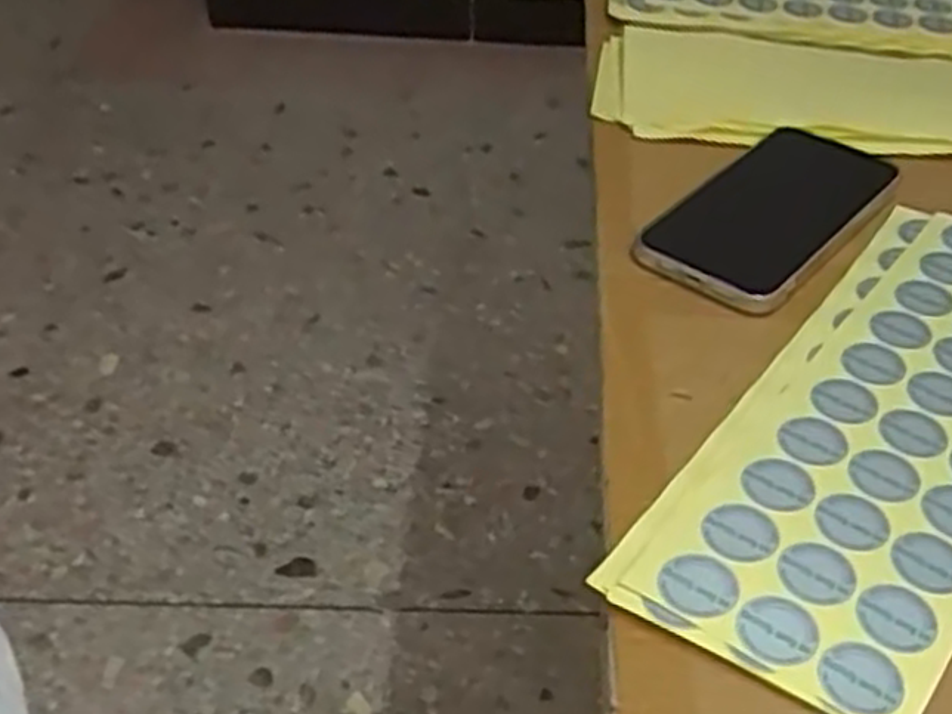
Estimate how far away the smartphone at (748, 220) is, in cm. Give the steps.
Edge pixels: (631, 252), (898, 172)
True size across the view ≈ 13.5 cm
Size in pixels = √((898 - 631)² + (252 - 172)²) = 279 px
Focal length ≈ 1020 px
Depth = focal length × true size / size in pixels = 1020 × 13.5 / 279 = 49.4 cm
